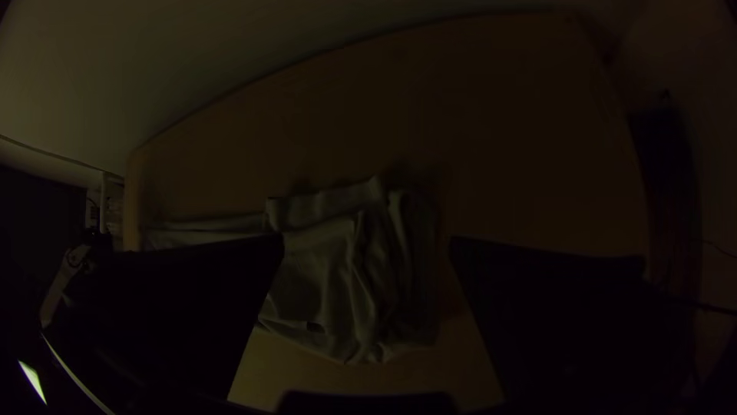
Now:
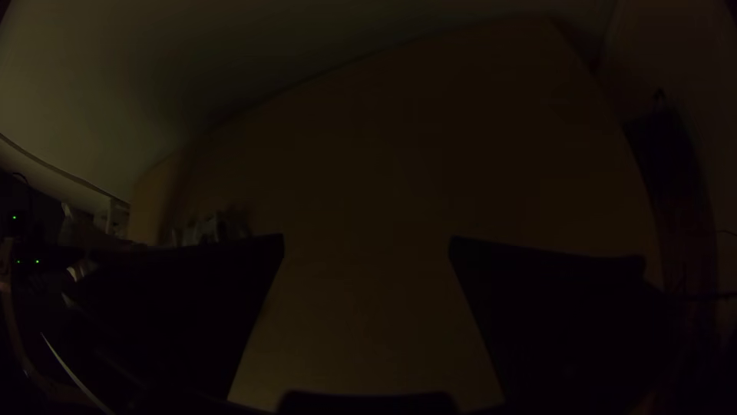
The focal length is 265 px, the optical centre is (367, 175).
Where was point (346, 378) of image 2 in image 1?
[357, 366]
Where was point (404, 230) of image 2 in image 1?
[418, 232]
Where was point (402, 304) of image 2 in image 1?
[413, 302]
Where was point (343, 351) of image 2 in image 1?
[354, 342]
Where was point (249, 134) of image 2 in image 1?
[249, 112]
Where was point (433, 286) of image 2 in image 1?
[443, 287]
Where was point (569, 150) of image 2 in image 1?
[584, 164]
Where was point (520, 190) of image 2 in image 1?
[533, 200]
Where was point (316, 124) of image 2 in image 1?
[325, 108]
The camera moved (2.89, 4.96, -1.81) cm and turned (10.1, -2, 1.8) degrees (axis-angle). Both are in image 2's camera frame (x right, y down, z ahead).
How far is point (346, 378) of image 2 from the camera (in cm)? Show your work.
In image 1: (357, 366)
Lens distortion: too large to triangulate
Estimated depth ≈ 24.7 cm
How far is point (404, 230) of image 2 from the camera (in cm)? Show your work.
In image 1: (418, 232)
Lens distortion: small
Corrected for the turn = (418, 232) rotated by (-10.1, 2, -1.8) degrees = (433, 282)
Disparity in y = 282 − 230 = 52 px
Pixels from centre = 282 − 175 = 107 px
Depth = (focal length × move down − pixels from centre × move ahead) / disparity = (265 × 4.96 − 107 × (-1.81)) / 52 = (1314.4 − (-193.67)) / 52 = 1508.07 / 52 = 29.0 cm
